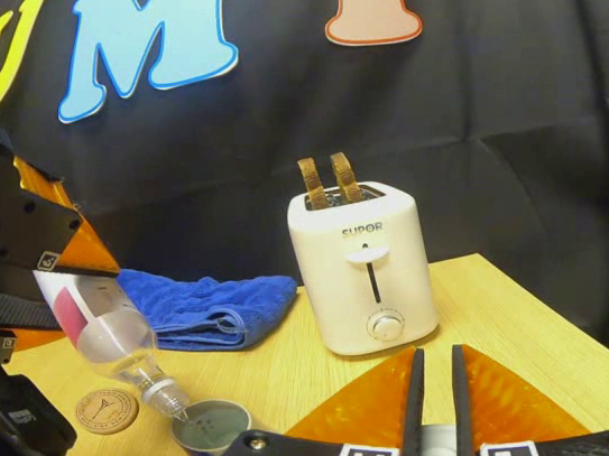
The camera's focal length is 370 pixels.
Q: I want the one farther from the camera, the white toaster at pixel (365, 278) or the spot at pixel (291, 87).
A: the spot at pixel (291, 87)
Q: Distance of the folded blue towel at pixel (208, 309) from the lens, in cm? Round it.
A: 47 cm
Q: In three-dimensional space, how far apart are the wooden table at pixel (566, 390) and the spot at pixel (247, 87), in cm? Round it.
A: 57 cm
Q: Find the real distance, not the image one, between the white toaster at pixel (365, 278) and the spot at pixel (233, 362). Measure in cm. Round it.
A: 20 cm
